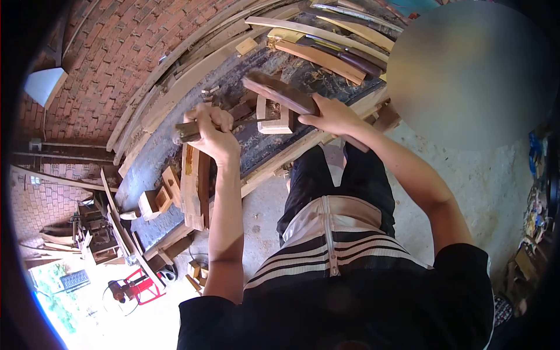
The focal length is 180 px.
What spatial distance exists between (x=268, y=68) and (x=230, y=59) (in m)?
0.153

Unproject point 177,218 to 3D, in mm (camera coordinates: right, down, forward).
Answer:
(-406, 159, 574)

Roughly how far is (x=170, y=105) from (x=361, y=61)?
3.268ft

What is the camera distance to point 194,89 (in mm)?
545

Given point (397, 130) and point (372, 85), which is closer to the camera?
point (372, 85)

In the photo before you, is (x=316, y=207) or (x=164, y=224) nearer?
(x=316, y=207)

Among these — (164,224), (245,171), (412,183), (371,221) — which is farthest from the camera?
(164,224)

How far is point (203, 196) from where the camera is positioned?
1.635 feet

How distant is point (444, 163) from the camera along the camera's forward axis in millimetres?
953

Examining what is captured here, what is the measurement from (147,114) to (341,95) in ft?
3.779

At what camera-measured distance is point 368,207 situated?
385mm

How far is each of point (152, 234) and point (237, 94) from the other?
70.4 centimetres

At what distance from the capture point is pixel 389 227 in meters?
0.361

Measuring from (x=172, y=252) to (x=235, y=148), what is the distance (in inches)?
50.00

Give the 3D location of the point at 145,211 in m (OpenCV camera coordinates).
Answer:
(-0.560, 0.140, 0.546)

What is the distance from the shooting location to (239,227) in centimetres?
33.8

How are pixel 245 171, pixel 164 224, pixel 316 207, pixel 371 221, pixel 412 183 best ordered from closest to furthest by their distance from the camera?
pixel 412 183 → pixel 371 221 → pixel 316 207 → pixel 245 171 → pixel 164 224

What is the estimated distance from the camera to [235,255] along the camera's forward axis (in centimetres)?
33.1

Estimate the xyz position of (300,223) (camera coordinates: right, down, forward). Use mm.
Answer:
(34, 109, 409)

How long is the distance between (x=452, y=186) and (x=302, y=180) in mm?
1356

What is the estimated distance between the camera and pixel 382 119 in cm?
82.5

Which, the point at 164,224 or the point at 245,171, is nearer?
the point at 245,171

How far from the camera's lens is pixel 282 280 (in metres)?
0.189
